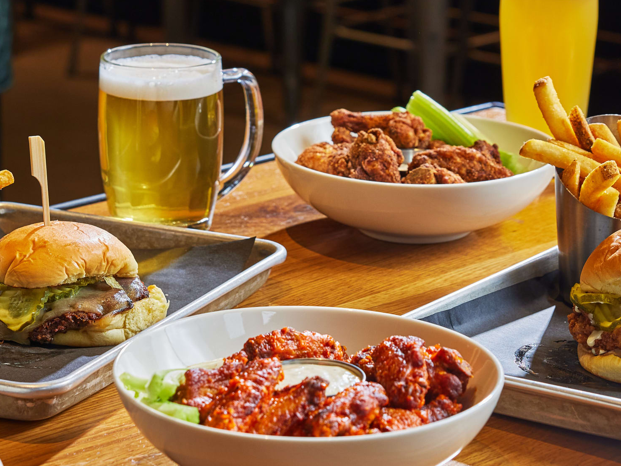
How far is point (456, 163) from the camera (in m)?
1.395
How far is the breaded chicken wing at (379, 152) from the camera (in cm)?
139.6
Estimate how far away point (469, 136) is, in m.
1.523
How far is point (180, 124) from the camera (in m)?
1.418
